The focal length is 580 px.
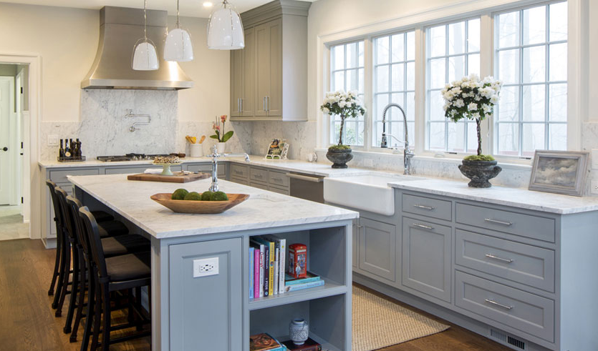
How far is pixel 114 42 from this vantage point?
6.32m

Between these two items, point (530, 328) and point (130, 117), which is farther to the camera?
point (130, 117)

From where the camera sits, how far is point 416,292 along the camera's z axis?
4.03 metres

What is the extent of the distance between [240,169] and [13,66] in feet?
14.7

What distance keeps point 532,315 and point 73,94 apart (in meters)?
5.32

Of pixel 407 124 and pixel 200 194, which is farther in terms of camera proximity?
pixel 407 124

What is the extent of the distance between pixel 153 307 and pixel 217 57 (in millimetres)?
5282

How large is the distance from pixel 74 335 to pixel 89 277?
63cm

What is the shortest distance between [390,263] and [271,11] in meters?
3.37

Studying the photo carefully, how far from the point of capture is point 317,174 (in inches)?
201

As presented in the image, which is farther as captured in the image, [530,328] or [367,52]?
[367,52]

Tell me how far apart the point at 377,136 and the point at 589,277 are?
2617mm

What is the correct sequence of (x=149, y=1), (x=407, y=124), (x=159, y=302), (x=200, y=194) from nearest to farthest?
(x=159, y=302) < (x=200, y=194) < (x=407, y=124) < (x=149, y=1)

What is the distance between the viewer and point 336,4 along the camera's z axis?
587 centimetres

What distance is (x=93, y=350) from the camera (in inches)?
115

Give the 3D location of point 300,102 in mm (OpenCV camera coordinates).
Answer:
(12, -801, 6371)

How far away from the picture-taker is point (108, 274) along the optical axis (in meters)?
2.73

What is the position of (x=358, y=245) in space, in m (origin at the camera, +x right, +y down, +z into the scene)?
(0.46, 0.55, 4.57)

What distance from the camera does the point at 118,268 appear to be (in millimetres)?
2813

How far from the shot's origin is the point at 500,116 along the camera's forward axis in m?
4.28

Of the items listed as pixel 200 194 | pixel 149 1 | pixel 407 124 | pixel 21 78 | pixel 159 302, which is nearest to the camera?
pixel 159 302

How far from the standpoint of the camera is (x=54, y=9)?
632 centimetres

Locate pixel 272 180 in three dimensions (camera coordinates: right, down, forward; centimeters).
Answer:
(-28, 5, 598)
